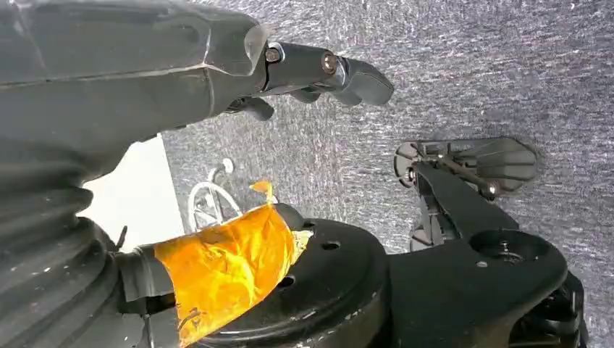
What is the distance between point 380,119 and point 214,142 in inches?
17.65

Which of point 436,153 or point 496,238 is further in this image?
point 436,153

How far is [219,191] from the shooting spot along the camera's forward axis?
77.1 centimetres

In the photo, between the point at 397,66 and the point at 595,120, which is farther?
the point at 397,66

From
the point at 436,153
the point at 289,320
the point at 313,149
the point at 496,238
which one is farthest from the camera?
the point at 313,149

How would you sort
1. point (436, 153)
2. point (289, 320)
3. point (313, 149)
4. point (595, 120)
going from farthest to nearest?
point (313, 149), point (436, 153), point (595, 120), point (289, 320)

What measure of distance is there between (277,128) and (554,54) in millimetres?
442

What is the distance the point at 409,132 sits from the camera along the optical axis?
458 millimetres

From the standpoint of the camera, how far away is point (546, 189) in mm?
372

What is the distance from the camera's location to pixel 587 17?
31.1 centimetres

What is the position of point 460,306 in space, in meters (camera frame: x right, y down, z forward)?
(0.063, 0.055, 0.131)

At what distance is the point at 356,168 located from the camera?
53.4cm

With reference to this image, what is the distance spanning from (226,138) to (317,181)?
0.268 meters

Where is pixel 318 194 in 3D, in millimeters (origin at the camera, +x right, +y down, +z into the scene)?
(12, 37, 608)

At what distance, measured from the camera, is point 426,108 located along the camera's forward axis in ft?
1.417

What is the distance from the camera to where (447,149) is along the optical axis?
0.422 metres

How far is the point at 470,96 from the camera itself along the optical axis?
1.294 ft

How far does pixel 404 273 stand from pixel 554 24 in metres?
0.344

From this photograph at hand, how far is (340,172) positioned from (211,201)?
386mm

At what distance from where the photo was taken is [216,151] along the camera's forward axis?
0.770m

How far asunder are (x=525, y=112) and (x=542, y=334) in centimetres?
30.1

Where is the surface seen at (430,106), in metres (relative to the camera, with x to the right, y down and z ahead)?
(0.164, -0.096, 0.428)

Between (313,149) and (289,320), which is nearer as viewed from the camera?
(289,320)
